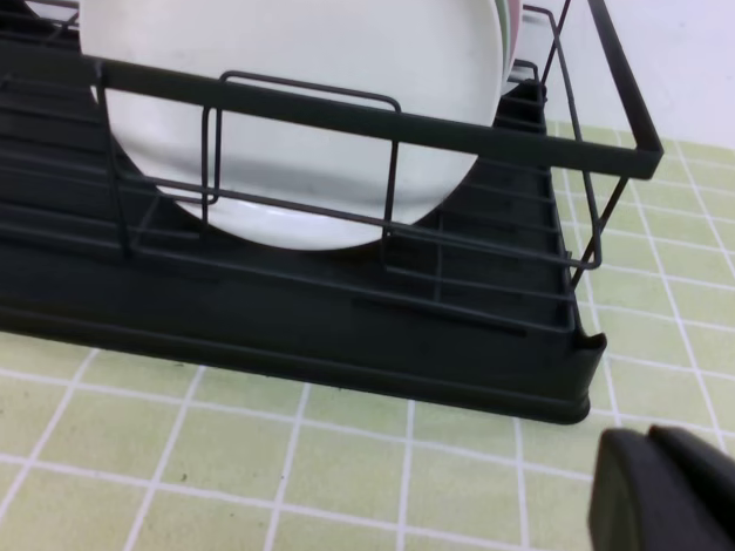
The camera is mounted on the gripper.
What's the range from the camera to the point at (x=312, y=209)?
Answer:
The point at (x=312, y=209) sits 12.8 inches from the camera.
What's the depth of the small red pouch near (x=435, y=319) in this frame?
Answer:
No small red pouch in view, so I can't say.
Where in the image can you see a plate?
Answer:
(x=297, y=62)
